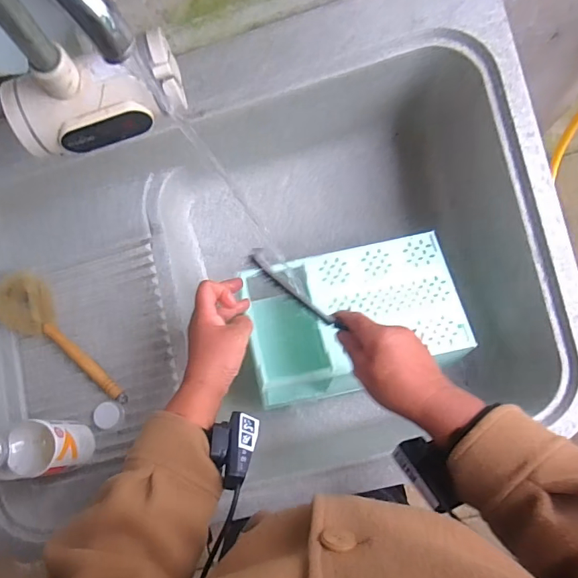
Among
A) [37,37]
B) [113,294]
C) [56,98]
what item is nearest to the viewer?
[37,37]

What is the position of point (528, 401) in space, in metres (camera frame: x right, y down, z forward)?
(0.300, 0.149, 0.573)

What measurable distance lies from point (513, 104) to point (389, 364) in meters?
0.362

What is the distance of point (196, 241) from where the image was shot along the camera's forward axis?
0.735 metres

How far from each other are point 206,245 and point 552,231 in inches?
19.08

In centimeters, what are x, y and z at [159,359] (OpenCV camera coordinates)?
(-18.5, 10.2, 59.6)

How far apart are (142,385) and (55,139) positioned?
32.7 cm

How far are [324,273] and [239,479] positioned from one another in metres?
0.324

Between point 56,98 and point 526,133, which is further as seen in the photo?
point 526,133

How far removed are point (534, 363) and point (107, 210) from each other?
2.064 feet

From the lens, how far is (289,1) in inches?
23.24

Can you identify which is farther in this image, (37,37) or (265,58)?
(265,58)

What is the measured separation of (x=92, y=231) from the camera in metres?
0.662

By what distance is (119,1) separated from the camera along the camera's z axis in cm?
50.9

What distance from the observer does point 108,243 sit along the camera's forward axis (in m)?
0.659

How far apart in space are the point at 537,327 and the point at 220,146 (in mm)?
508

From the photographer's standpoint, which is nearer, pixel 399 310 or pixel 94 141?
pixel 94 141

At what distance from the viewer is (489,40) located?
0.583 m

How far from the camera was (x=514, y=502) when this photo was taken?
329 millimetres

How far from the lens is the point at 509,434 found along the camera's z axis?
1.134ft

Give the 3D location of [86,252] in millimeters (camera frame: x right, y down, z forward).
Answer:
(-307, -50, 653)

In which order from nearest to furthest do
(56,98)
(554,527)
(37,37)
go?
1. (554,527)
2. (37,37)
3. (56,98)

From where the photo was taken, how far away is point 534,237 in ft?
1.837
